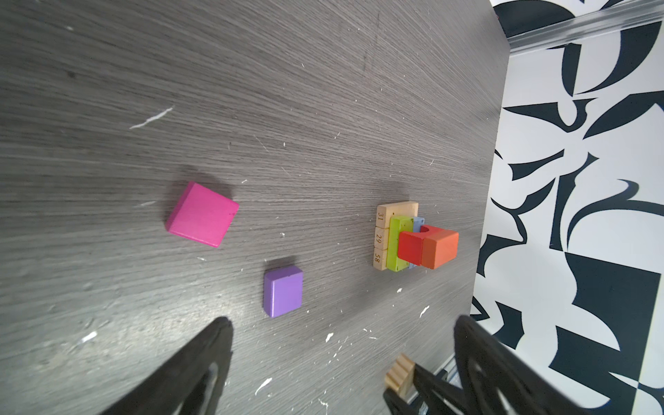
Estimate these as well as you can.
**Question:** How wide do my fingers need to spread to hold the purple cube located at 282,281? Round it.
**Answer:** I'd estimate 3 cm.

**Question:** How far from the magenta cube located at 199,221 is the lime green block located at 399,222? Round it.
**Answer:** ~20 cm

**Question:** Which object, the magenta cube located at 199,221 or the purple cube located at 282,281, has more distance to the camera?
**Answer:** I'd go with the purple cube.

